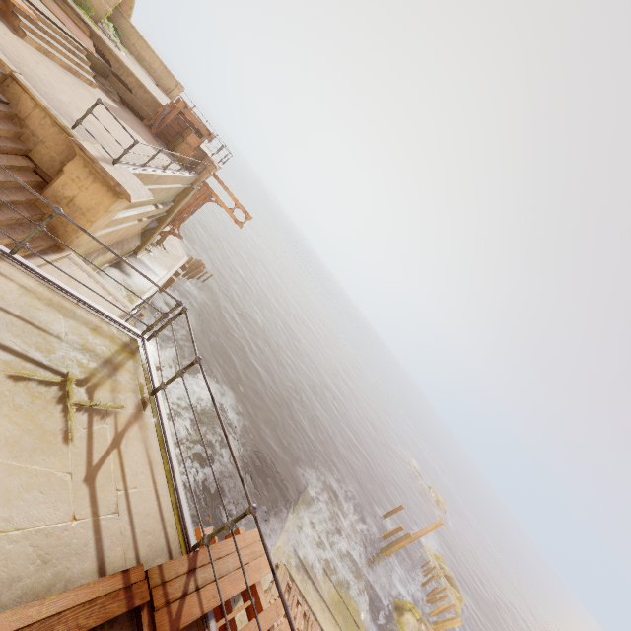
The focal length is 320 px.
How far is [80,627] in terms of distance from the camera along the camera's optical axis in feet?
8.23

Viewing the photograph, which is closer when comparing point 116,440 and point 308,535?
point 116,440

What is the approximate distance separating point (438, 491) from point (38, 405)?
8304cm

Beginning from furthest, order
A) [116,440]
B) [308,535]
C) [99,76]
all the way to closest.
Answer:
1. [308,535]
2. [99,76]
3. [116,440]

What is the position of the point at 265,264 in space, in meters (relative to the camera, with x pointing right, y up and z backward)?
(-11.01, 11.23, -69.75)

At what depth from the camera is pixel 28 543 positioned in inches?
104

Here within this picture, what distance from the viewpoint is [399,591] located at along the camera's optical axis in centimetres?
2514

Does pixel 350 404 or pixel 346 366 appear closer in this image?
pixel 350 404

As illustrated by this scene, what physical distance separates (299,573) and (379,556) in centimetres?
1243

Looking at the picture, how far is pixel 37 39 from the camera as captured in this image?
8.87 metres

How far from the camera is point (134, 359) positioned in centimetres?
511

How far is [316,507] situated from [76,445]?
69.7 ft

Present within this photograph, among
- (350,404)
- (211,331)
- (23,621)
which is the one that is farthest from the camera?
(350,404)

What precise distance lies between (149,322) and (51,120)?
14295mm

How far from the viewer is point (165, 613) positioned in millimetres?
3064

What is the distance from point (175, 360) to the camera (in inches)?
735

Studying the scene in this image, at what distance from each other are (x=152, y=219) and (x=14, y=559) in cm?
1733

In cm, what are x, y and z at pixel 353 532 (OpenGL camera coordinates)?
(283, -1618, -2348)

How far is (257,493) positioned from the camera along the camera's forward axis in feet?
59.5

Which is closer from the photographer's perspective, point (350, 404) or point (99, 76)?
point (99, 76)

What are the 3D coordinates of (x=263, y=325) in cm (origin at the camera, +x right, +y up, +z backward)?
(-651, -130, -3969)

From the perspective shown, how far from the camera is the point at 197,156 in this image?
17.3 metres

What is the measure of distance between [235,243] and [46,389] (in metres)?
56.5
